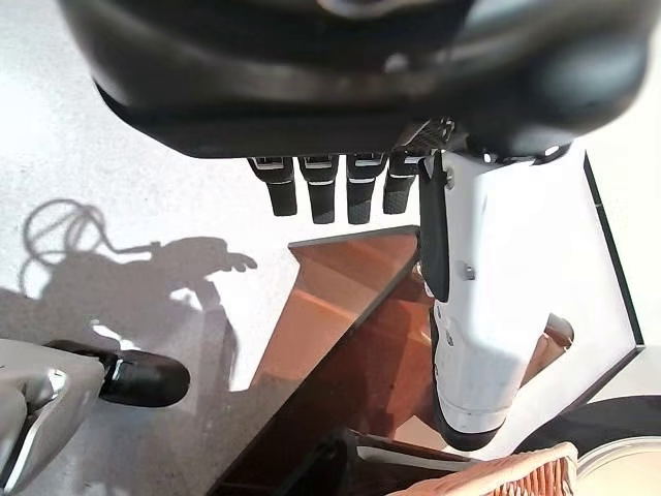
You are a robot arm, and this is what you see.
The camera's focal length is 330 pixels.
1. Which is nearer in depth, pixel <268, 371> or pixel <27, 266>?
pixel <27, 266>
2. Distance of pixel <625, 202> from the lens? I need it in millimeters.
around 1199 mm
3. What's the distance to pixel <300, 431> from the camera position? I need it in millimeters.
around 394 mm
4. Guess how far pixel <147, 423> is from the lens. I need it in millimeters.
around 421 mm
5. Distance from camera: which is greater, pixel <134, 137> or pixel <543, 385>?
pixel <543, 385>
